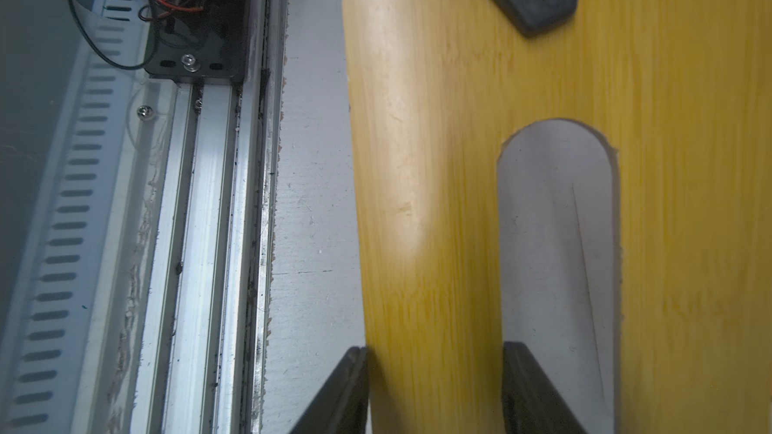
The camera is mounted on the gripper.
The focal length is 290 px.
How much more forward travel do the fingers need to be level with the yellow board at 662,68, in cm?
The yellow board at 662,68 is 2.8 centimetres ahead.
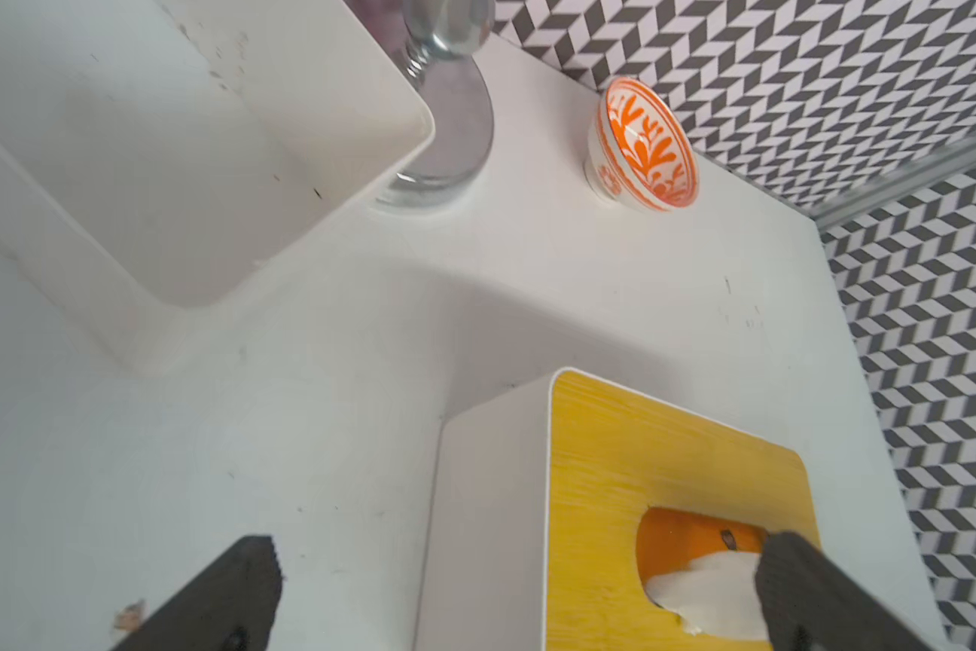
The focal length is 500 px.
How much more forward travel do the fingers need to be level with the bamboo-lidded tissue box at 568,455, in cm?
The bamboo-lidded tissue box at 568,455 is 9.2 centimetres ahead.
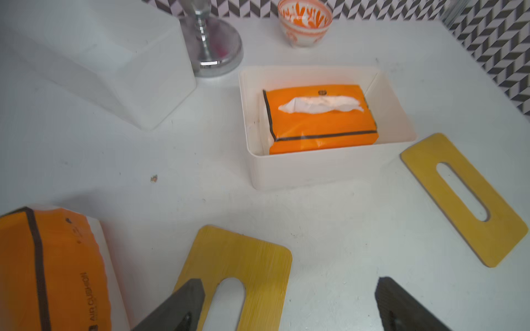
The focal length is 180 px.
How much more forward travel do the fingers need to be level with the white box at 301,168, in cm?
The white box at 301,168 is 15.4 centimetres ahead.
